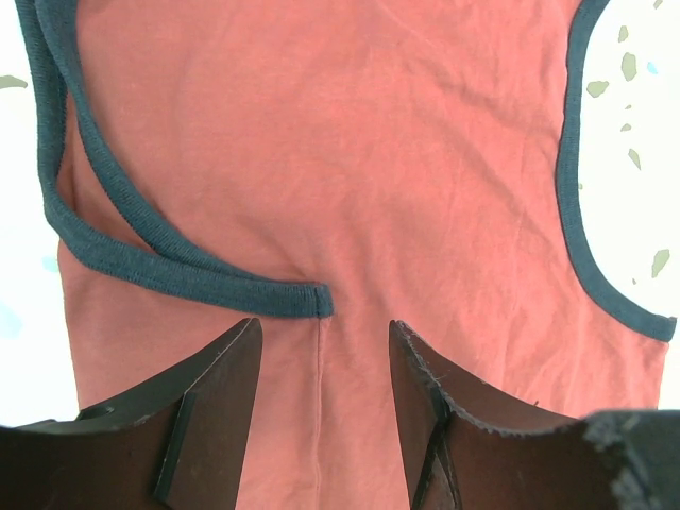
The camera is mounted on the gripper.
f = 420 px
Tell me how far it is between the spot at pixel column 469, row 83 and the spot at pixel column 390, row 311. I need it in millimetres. About 139 millimetres.
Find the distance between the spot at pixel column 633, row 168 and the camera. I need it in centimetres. Somewhere near 28.0 centimetres.
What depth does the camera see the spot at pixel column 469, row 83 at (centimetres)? Approximately 23.7 centimetres.
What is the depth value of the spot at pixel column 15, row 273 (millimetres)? That's 181 millimetres.
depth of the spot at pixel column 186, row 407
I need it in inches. 3.0 inches from the camera.
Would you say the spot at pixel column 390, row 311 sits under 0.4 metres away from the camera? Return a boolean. True
